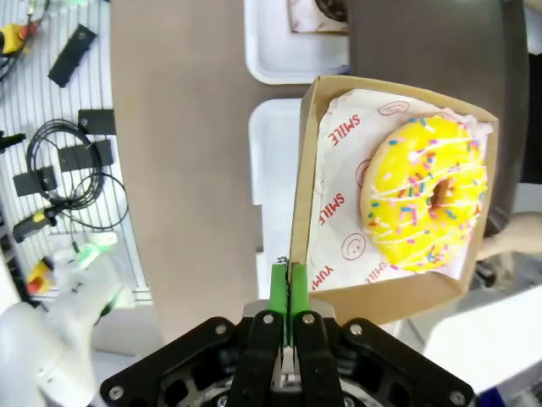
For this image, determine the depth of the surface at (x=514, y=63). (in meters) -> Approx. 0.301 m.
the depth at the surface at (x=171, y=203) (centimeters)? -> Approx. 55.2 cm.
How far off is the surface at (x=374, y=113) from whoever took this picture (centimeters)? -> Approx. 15.3 cm.
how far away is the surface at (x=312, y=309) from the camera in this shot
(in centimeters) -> Approx. 11.7 cm.
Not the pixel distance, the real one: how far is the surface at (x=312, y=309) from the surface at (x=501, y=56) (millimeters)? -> Approx. 434 mm.
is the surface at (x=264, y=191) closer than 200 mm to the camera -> No.
